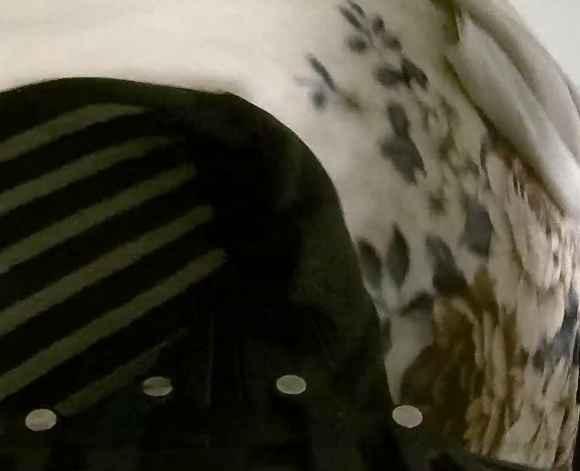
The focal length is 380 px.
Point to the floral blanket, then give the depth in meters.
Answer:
(154, 1), 0.201 meters

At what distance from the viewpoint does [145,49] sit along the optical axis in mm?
195

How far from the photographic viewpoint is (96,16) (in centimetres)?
18.1

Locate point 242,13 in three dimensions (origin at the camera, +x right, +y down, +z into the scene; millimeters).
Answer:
(-28, -158, 233)

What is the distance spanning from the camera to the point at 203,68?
0.696 ft

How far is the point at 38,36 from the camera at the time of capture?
161 mm

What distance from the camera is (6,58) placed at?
15.1 cm

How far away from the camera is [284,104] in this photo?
23.7cm

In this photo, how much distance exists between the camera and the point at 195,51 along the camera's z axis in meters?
0.211

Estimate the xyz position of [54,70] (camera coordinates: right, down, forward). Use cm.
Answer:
(-13.0, -9.4, 16.6)

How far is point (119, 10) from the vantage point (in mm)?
189

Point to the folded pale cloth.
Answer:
(514, 105)
